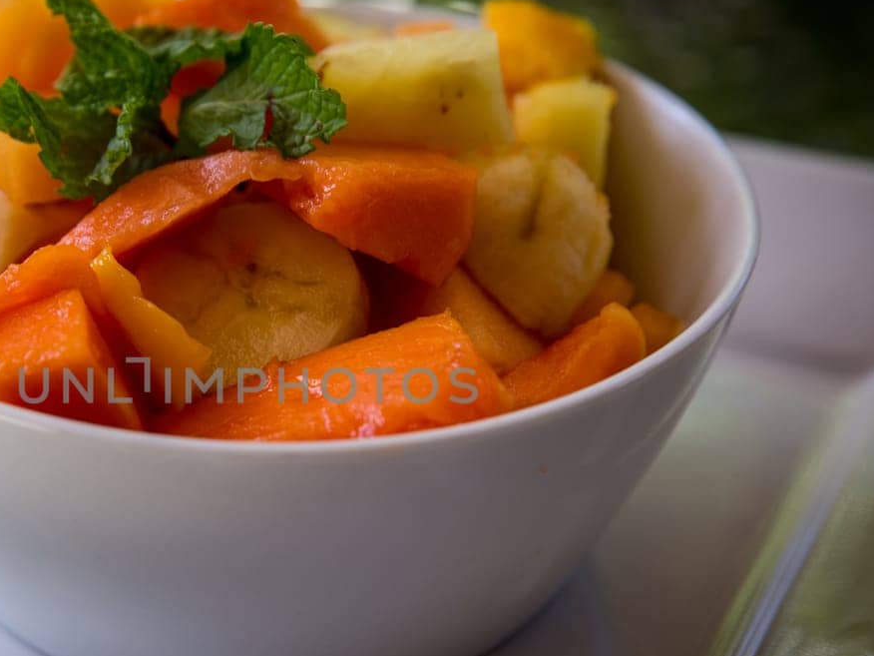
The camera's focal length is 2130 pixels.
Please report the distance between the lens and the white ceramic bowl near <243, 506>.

Maybe 24.6 cm.

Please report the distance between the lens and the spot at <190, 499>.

Maybe 24.6 cm.

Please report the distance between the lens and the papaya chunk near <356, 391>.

Maybe 25.5 cm.

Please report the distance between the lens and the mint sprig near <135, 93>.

Maybe 28.1 cm.

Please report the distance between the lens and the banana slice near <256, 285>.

Maybe 27.2 cm.

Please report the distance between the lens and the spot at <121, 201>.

Maybe 27.3 cm.

